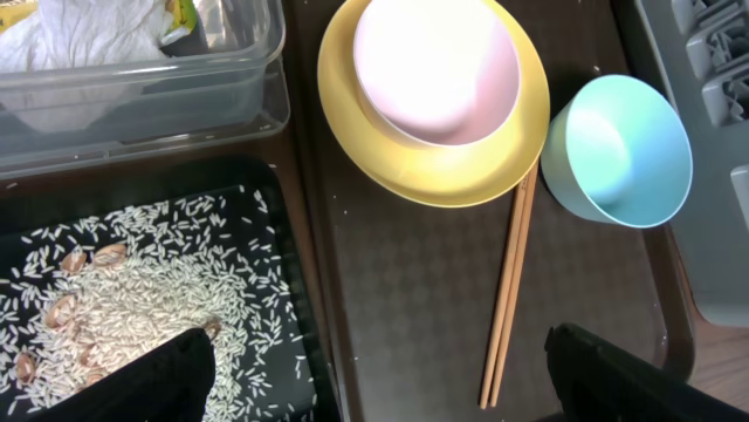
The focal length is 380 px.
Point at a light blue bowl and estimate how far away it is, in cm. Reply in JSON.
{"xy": [617, 152], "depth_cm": 33.2}
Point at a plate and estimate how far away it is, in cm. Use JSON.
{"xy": [451, 177], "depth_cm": 29.4}
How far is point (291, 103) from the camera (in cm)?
27.4
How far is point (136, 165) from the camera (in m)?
0.239
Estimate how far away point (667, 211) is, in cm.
28.3
